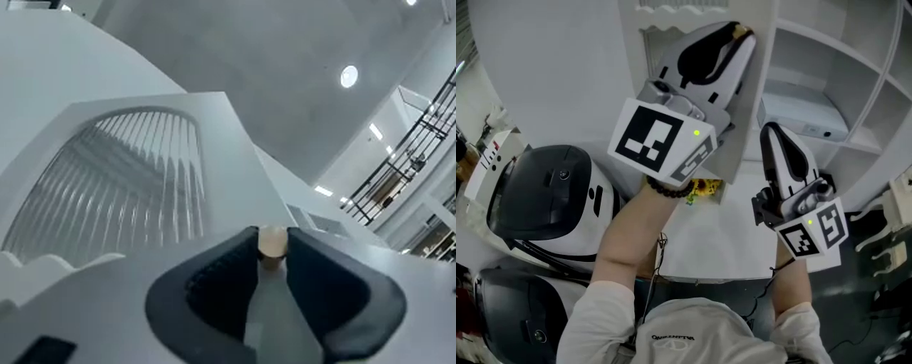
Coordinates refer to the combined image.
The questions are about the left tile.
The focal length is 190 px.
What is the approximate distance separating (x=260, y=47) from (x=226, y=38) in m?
0.733

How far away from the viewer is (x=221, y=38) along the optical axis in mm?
3228

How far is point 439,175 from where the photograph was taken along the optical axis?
236.6 centimetres

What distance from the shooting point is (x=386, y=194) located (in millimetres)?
3725

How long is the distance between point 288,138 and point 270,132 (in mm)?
549

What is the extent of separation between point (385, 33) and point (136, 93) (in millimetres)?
5665

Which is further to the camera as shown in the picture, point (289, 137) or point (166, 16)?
point (289, 137)

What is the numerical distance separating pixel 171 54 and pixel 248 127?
2.426 m

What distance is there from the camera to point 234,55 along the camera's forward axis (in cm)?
351.4

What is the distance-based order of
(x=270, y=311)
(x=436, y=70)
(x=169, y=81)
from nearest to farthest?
1. (x=270, y=311)
2. (x=169, y=81)
3. (x=436, y=70)

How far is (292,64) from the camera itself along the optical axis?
363.1 cm

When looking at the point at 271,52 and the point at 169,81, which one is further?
the point at 271,52

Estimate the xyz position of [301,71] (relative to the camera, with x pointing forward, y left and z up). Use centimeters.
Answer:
(375.4, -163.8, 250.3)

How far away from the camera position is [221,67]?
3.697 metres

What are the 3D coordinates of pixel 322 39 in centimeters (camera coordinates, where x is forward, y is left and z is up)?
(322.1, -201.7, 312.4)

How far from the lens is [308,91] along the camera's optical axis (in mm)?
4070

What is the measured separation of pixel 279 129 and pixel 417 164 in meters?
3.454

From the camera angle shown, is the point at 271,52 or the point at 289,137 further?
the point at 289,137

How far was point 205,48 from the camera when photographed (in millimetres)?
3366

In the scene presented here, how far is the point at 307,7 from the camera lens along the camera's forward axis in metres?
2.756

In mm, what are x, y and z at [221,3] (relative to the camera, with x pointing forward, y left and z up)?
(2726, 278, 3276)

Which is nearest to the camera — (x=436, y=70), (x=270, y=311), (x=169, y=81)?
(x=270, y=311)

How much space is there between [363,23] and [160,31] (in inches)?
180.01
